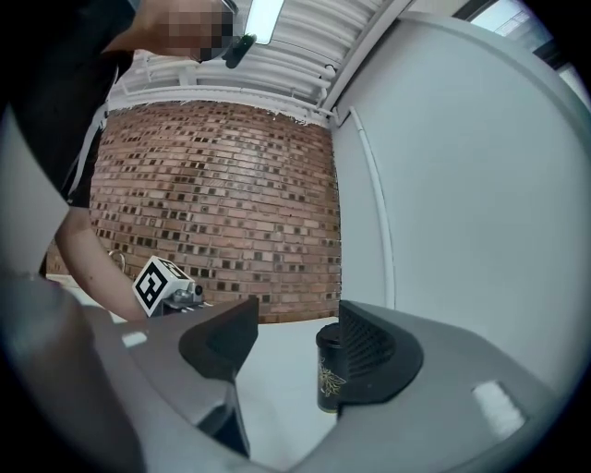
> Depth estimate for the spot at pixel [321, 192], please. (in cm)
Looks like 102.8 centimetres.
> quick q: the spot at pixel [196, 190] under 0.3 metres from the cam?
nope
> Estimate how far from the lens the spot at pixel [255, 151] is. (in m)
It's 0.918 metres away.
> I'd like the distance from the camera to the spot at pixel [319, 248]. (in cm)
Somewhere near 91.5 centimetres.
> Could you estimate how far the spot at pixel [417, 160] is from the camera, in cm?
That's 47.2 centimetres.
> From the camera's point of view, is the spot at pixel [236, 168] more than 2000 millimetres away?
nope
